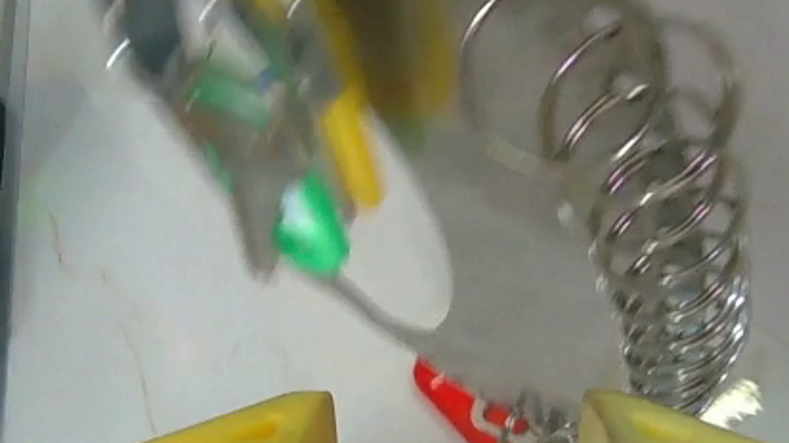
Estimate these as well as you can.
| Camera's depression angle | 49 degrees |
